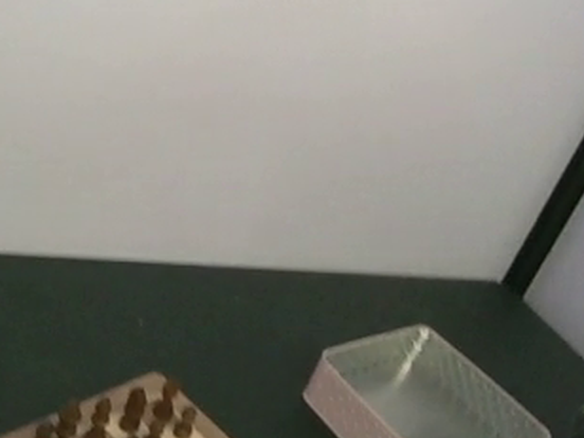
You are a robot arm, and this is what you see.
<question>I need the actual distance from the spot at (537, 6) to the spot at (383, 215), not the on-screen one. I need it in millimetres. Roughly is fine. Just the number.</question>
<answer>312</answer>
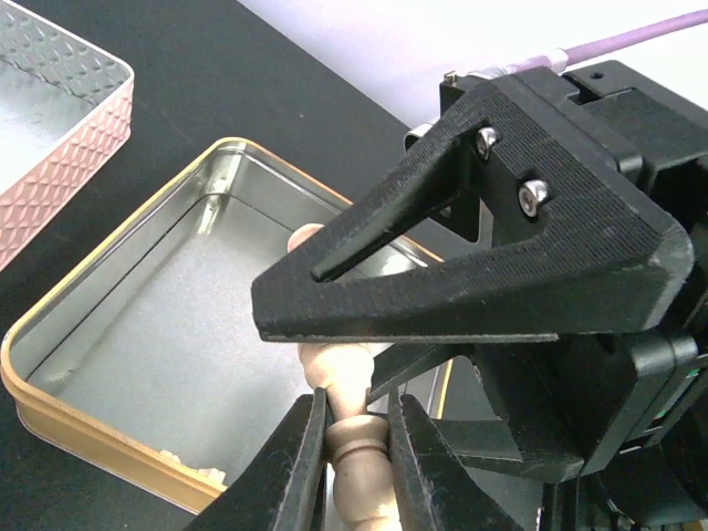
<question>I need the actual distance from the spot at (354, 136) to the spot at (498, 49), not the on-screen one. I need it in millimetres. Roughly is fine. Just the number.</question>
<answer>183</answer>
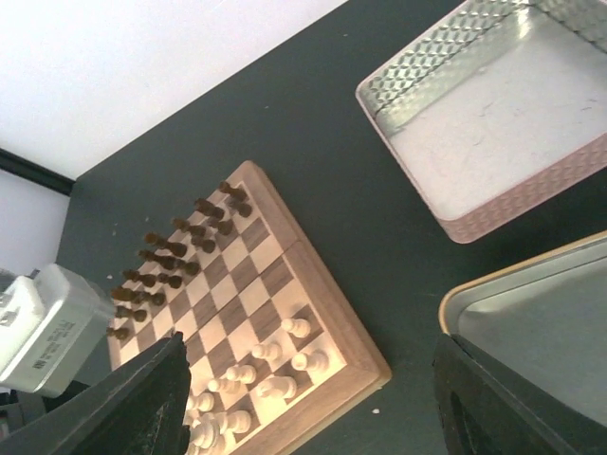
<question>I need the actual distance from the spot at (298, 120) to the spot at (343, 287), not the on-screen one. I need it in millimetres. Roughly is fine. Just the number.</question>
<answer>222</answer>
